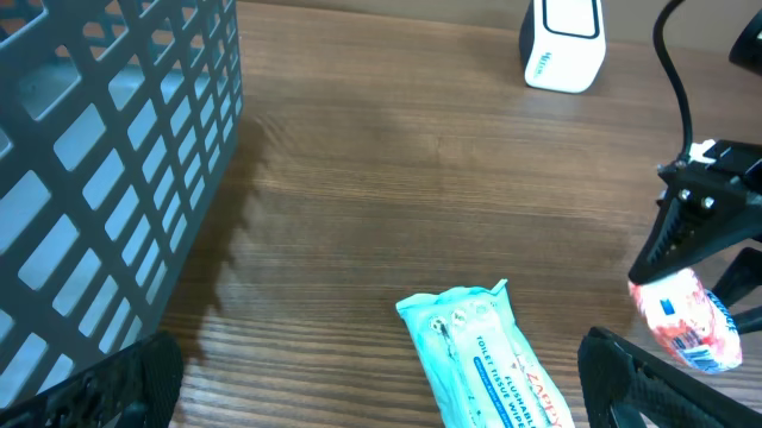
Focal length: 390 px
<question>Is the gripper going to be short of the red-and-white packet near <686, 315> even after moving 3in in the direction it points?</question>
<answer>yes</answer>
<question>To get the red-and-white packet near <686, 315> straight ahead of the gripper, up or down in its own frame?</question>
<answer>It's down.</answer>
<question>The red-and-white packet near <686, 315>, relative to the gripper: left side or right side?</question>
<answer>Right, no doubt.</answer>
